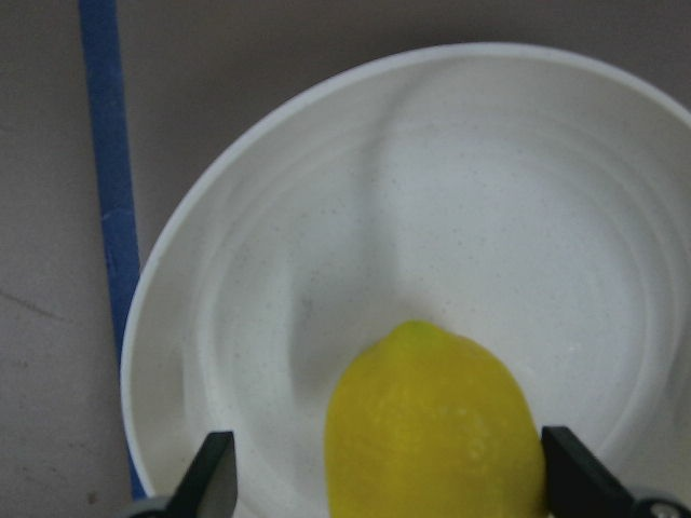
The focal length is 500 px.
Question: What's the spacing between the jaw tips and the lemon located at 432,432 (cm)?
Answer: About 4.0 centimetres from the lemon located at 432,432.

